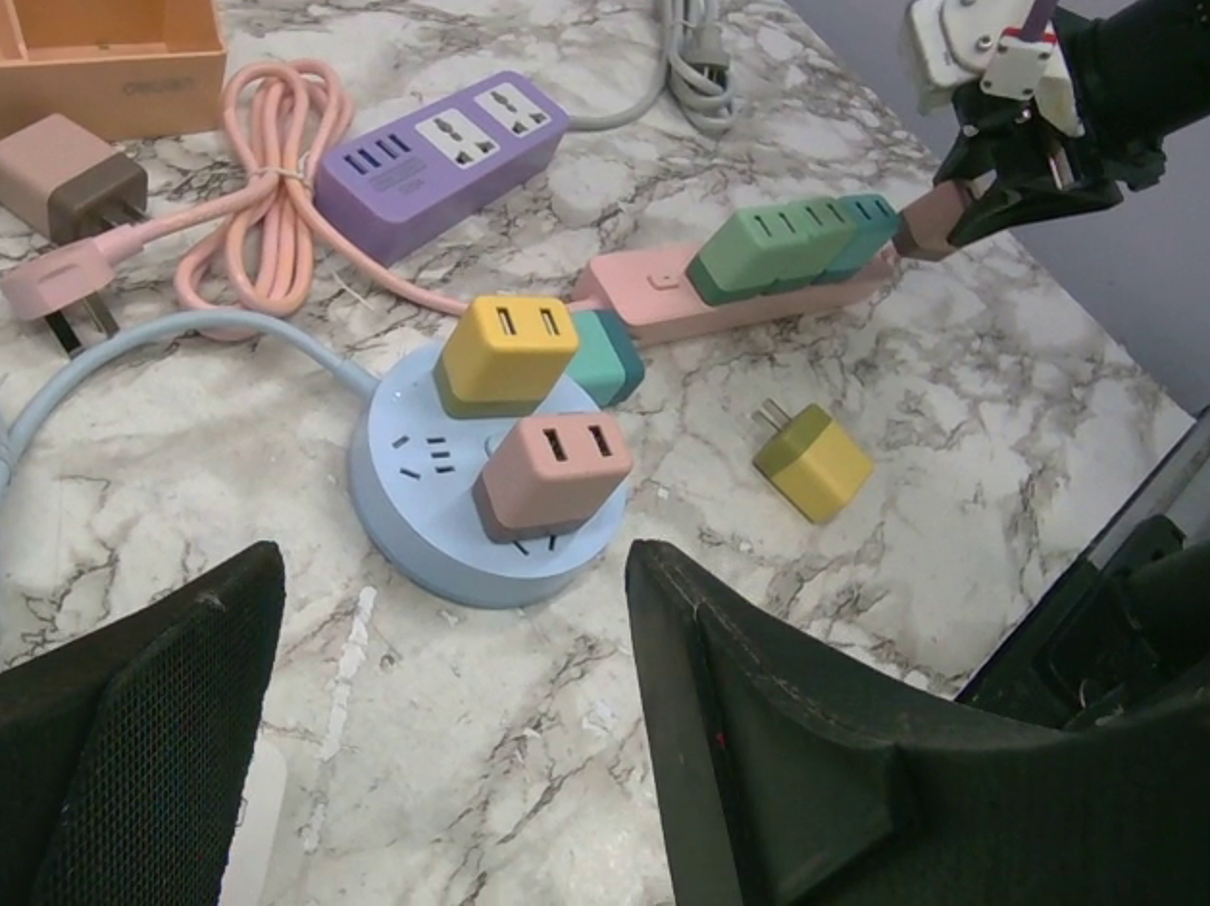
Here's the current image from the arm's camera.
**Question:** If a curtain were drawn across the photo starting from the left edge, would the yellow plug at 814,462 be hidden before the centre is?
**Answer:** no

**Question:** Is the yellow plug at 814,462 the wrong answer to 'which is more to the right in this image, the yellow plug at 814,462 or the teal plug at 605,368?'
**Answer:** no

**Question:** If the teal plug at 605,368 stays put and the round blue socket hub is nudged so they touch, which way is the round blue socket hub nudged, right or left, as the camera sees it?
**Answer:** right

